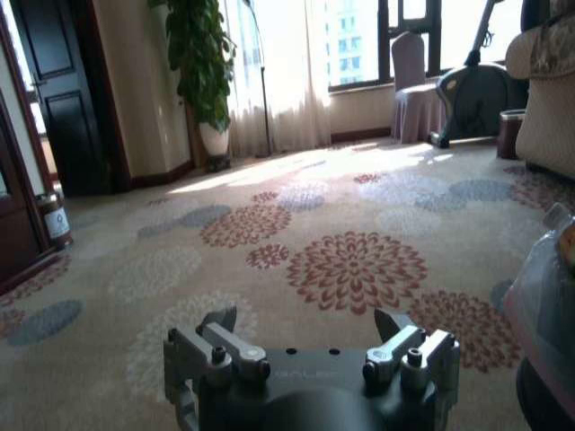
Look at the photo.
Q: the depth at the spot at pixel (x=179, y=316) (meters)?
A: 1.099 meters
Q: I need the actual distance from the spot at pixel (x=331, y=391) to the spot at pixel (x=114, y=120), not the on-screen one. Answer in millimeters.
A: 3407 millimeters
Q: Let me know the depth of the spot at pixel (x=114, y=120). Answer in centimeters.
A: 290.5 centimeters
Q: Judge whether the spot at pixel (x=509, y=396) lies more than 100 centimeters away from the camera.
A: no
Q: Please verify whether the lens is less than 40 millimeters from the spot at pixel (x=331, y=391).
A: no
